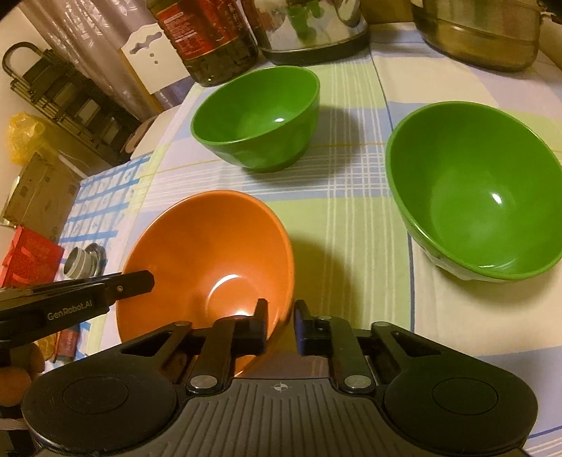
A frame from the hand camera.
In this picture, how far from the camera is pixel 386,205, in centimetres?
23.1 centimetres.

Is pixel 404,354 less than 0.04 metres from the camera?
No.

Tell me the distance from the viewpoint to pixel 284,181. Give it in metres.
0.284 metres.

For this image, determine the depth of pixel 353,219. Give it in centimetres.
23.6 centimetres.

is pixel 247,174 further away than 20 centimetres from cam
Yes.

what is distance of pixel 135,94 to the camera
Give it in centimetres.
156.9 centimetres.

